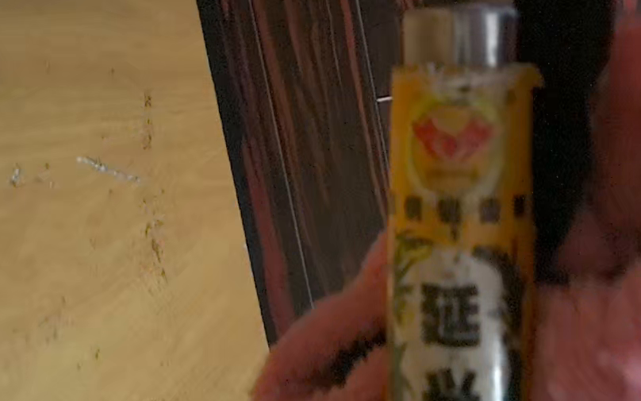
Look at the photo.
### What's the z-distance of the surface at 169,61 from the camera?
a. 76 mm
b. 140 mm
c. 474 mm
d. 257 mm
c. 474 mm

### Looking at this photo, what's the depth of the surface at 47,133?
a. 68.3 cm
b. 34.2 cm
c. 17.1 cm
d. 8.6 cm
b. 34.2 cm

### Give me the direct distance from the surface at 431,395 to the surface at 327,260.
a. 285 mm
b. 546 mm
b. 546 mm

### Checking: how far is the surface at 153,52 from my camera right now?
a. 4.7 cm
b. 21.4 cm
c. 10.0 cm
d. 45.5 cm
d. 45.5 cm

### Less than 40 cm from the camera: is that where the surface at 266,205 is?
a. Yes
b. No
b. No

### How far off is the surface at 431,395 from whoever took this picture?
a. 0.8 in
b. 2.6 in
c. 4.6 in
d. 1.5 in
b. 2.6 in

